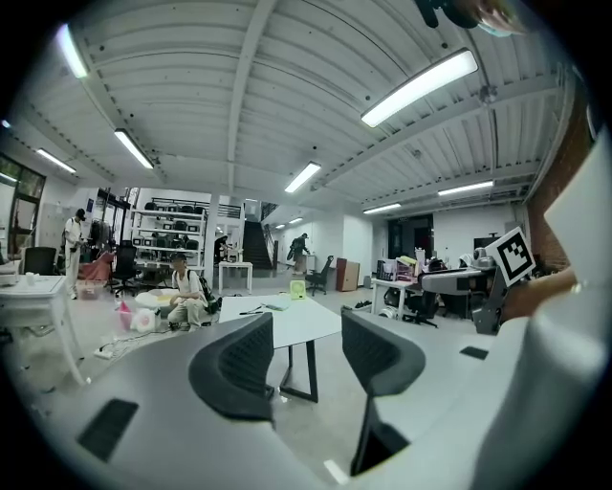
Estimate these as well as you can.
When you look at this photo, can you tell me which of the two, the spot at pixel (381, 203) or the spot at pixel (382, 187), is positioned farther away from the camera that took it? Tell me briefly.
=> The spot at pixel (381, 203) is more distant.
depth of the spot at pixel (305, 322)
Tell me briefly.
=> 0.77 m, roughly.
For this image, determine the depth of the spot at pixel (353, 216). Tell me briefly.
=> 4.49 m, roughly.
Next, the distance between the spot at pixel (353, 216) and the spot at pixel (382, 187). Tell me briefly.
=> Close to 1.40 m.
